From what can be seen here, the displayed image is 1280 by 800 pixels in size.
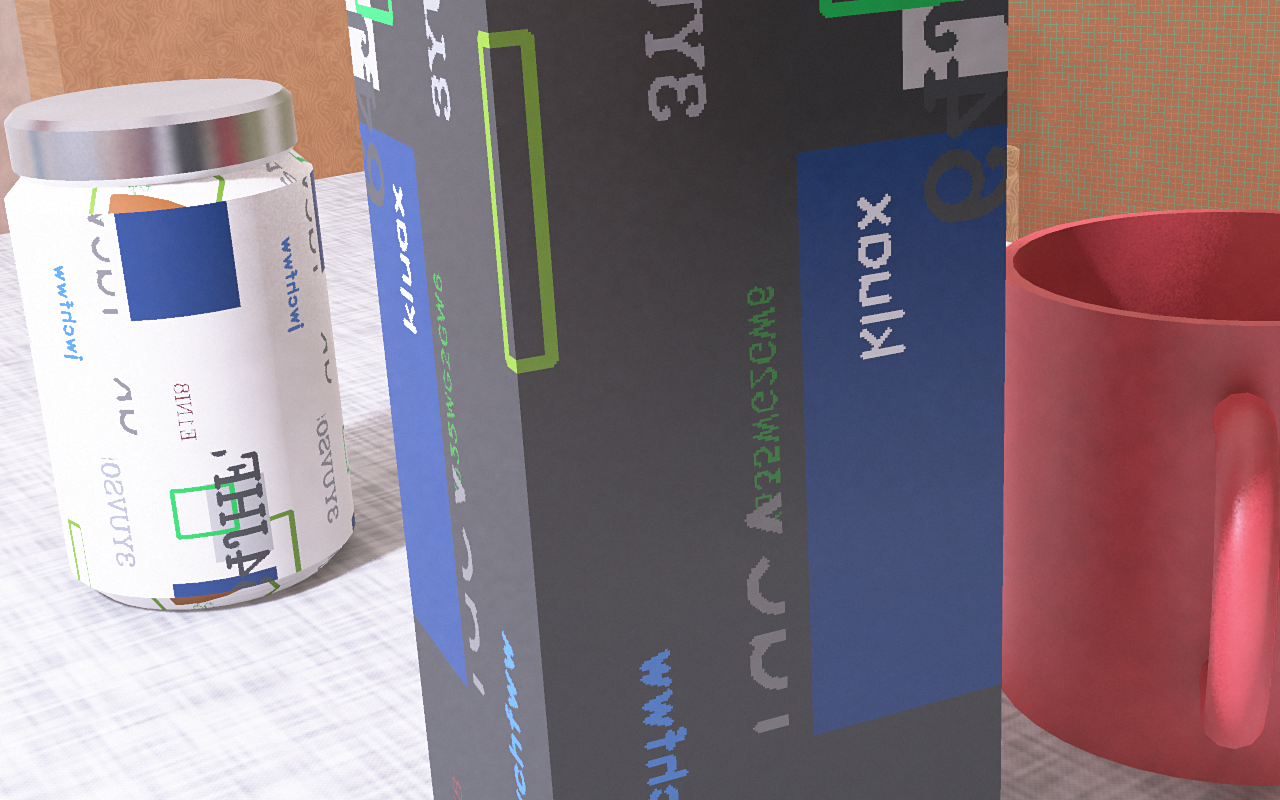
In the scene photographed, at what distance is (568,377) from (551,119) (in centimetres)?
3.2

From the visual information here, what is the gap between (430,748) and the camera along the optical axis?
300 millimetres

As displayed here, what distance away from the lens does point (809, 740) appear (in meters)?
0.246

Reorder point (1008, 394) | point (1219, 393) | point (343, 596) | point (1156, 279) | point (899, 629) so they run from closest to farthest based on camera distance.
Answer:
point (899, 629) → point (1219, 393) → point (1008, 394) → point (1156, 279) → point (343, 596)

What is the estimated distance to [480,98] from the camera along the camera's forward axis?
0.207m

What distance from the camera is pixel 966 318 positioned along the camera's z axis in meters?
0.237

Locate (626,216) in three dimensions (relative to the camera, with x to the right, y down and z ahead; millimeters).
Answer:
(-2, -23, 213)

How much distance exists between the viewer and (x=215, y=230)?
0.387 m

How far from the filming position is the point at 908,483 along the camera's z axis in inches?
9.48

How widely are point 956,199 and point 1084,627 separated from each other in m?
0.123

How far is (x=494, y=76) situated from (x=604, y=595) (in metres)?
0.070

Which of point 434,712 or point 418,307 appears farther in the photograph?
point 434,712

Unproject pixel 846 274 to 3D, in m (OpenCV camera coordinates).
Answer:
(0.027, -0.017, 0.227)

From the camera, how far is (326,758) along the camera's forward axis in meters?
0.346

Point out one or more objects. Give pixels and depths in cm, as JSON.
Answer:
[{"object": "mug", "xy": [1146, 490], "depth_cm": 30.6}]

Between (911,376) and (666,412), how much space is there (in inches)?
1.45

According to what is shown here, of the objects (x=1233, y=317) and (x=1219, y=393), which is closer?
(x=1219, y=393)

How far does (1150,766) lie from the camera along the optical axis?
323 millimetres
